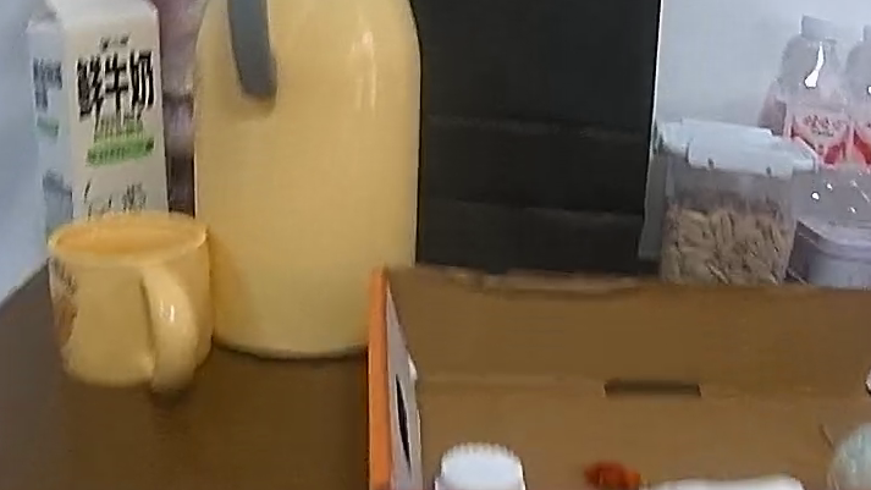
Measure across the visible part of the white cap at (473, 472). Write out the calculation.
Real size ≈ 3.8 cm
Endpoints: (437, 472), (523, 472)
Size in the image = 523 − 437 = 86 px
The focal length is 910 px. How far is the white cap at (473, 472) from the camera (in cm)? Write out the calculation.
Distance = focal length × real size / size in the image = 910 × 3.8 / 86 = 40.2 cm
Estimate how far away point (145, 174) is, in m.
0.611
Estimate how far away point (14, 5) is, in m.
0.714
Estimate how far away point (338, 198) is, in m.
0.517
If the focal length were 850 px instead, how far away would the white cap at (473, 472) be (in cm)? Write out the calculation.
Distance = focal length × real size / size in the image = 850 × 3.8 / 86 = 37.6 cm
